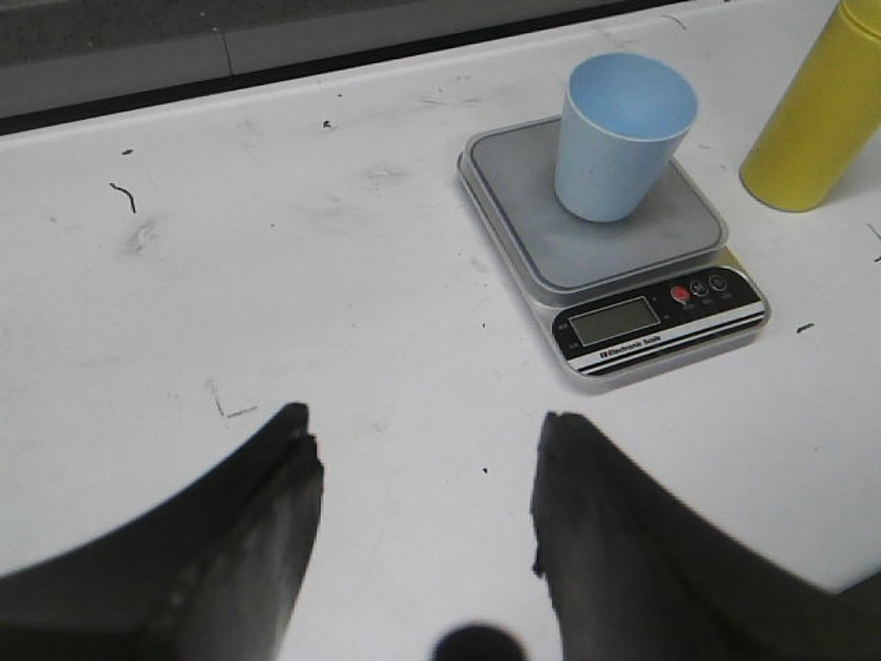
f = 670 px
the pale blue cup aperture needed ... 0.07 metres
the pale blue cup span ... 0.10 metres
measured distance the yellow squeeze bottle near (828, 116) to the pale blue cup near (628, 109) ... 0.14 metres
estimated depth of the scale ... 0.43 metres
